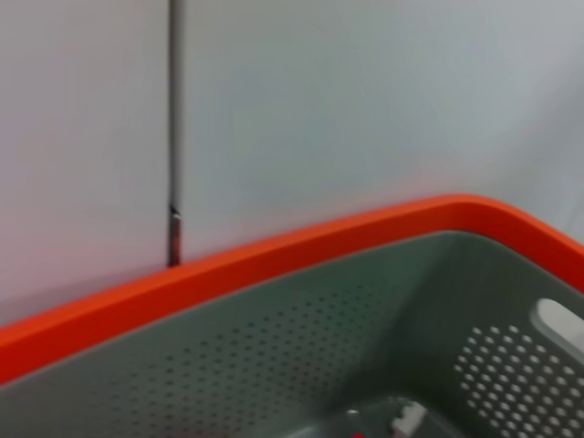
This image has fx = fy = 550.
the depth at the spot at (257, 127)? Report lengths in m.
The camera is 0.253 m from the spot at (257, 127).

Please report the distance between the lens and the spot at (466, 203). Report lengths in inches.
13.9 in or so.

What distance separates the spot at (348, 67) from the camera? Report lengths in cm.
Approximately 26.2 cm.

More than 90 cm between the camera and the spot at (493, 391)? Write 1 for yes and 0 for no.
0

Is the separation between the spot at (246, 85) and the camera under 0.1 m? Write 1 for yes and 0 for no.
0

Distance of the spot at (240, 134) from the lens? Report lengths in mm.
It's about 250 mm away.

